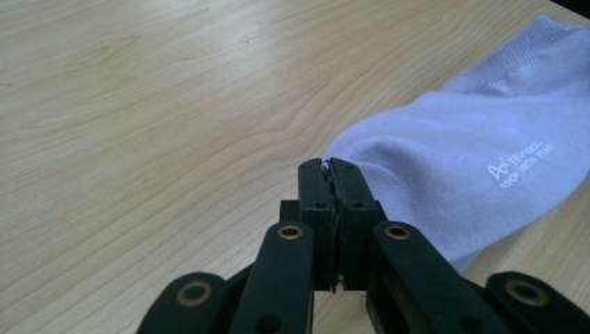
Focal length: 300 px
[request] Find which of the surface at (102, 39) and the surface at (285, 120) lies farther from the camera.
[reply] The surface at (102, 39).
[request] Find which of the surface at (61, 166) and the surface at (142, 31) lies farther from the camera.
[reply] The surface at (142, 31).
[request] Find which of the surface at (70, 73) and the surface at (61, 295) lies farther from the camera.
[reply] The surface at (70, 73).
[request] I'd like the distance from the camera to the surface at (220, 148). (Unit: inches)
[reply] About 8.1 in.
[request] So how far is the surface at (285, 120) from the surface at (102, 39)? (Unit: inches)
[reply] About 7.1 in.
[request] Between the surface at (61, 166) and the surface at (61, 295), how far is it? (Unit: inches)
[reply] About 3.3 in.
